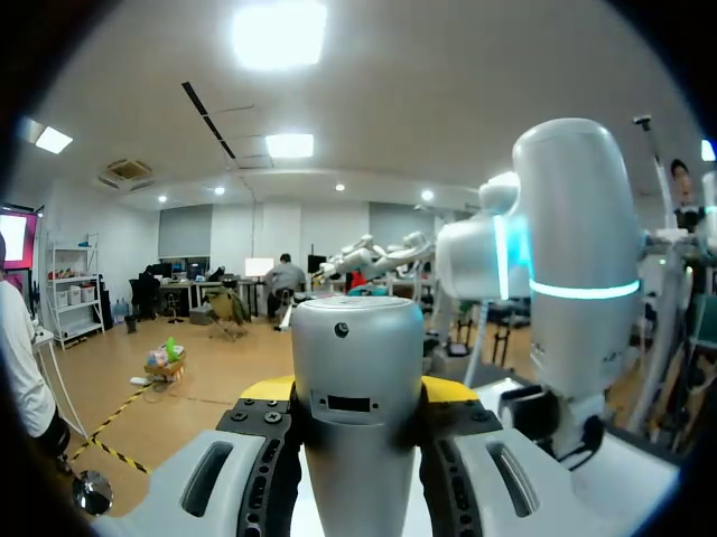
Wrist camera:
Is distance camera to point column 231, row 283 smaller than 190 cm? No
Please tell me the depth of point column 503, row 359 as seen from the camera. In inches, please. 75.8
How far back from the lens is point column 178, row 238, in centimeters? 403.4
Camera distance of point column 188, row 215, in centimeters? 407.4
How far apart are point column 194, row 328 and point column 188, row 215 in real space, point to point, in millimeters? 2578
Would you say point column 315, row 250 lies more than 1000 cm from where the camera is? No
